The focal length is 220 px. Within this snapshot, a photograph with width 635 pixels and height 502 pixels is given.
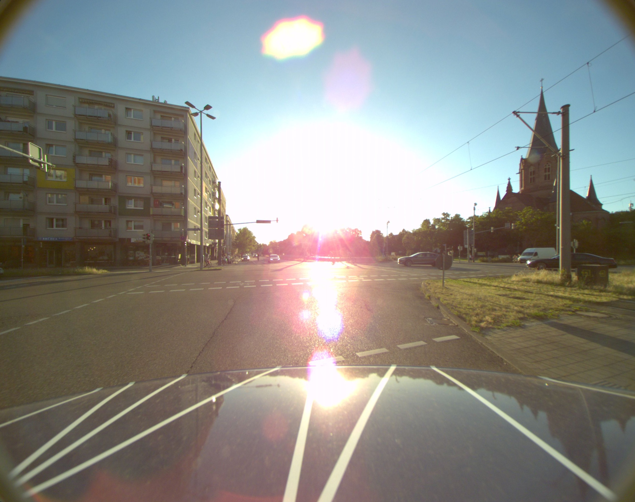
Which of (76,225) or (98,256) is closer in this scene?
(76,225)

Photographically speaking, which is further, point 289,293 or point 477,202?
point 477,202

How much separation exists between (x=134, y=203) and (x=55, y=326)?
97.4 ft

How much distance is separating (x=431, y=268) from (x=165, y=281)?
20296 mm

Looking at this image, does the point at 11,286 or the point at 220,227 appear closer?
the point at 11,286

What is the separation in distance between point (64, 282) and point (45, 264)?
70.7ft

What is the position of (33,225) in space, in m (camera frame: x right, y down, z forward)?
(-32.57, -3.24, 25.49)

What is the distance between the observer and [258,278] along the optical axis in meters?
13.3

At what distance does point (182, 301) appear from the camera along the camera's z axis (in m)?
7.53

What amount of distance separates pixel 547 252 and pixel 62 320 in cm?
5756

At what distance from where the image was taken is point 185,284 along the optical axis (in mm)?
11290

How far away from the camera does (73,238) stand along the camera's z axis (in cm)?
2600

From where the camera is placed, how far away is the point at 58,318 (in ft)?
19.5

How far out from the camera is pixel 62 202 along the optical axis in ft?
85.5

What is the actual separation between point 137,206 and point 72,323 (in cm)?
2951

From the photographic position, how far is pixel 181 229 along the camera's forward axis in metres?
29.8

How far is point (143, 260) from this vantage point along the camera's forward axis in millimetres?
30124

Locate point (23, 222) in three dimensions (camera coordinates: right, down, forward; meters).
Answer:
(-33.55, -3.54, 25.31)

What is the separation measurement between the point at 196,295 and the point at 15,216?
3408 cm

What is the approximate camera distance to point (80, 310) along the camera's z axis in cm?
675

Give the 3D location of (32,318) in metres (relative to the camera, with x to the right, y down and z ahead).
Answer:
(-7.60, 1.73, 5.92)

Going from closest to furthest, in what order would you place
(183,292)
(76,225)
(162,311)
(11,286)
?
(162,311)
(183,292)
(11,286)
(76,225)

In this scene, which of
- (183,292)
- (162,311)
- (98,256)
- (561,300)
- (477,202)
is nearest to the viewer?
(162,311)
